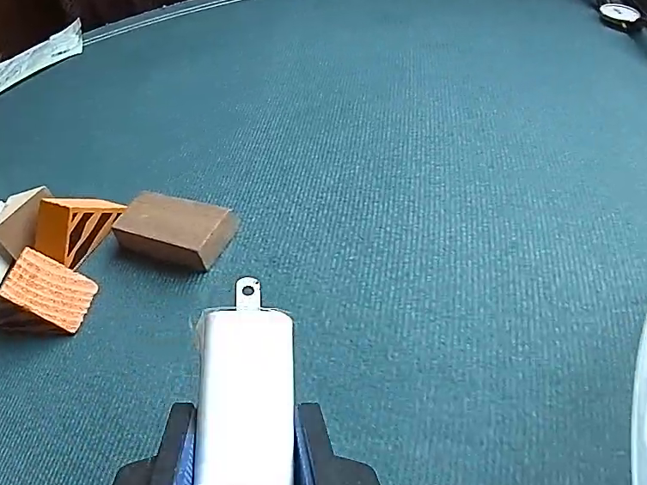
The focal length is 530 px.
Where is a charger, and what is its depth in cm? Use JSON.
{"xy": [248, 408], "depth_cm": 10.8}
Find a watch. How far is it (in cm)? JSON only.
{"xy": [619, 15], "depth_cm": 25.8}
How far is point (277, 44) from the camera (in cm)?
36.4
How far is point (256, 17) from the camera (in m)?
0.414
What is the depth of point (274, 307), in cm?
20.5
